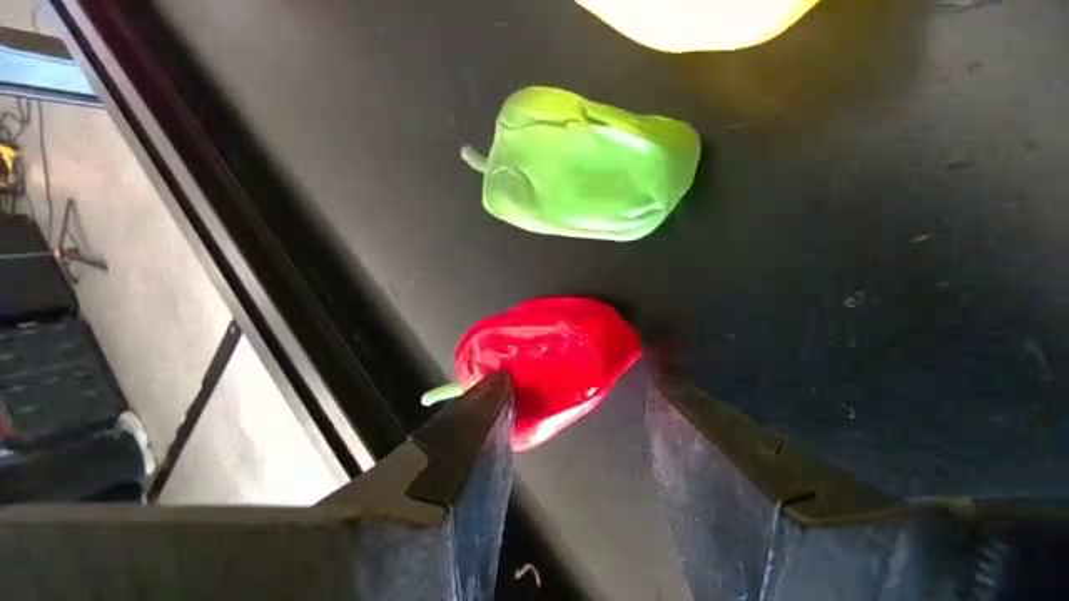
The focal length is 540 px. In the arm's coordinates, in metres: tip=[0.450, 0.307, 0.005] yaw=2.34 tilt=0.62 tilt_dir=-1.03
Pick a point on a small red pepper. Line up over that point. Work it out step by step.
Small red pepper: pixel (550, 354)
Spot straight below the gripper: (588, 399)
Gap right in the picture ≈ -0.002 m
Gap up in the picture ≈ 0.011 m
Picture right, in the arm's axes = (cos(yaw), sin(yaw)) = (cos(2.34), sin(2.34)) = (-0.696, 0.718)
Picture up, in the arm's axes = (-sin(yaw), cos(yaw)) = (-0.718, -0.696)
Move = gap right × picture right + gap up × picture up = -0.002 × (-0.696, 0.718) + 0.011 × (-0.718, -0.696) = (-0.007, -0.009) m
Target = tip + move = (0.450, 0.307) + (-0.007, -0.009) = (0.443, 0.298) m
Distance to move = √((-0.007)² + (-0.009)²) = 0.011 m
Lined up already (within 0.02 m)? 0.011 < 0.02, so yes
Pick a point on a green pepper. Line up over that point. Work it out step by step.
Green pepper: pixel (588, 161)
Spot straight below the gripper: (588, 399)
Gap right in the picture ≈ 0.008 m
Gap up in the picture ≈ 0.045 m
Picture right, in the arm's axes = (cos(yaw), sin(yaw)) = (cos(2.34), sin(2.34)) = (-0.696, 0.718)
Picture up, in the arm's axes = (-sin(yaw), cos(yaw)) = (-0.718, -0.696)
Move = gap right × picture right + gap up × picture up = 0.008 × (-0.696, 0.718) + 0.045 × (-0.718, -0.696) = (-0.038, -0.026) m
Target = tip + move = (0.450, 0.307) + (-0.038, -0.026) = (0.412, 0.281) m
Distance to move = √((-0.038)² + (-0.026)²) = 0.046 m
Lined up already (within 0.02 m)? 0.046 ≥ 0.02, so no
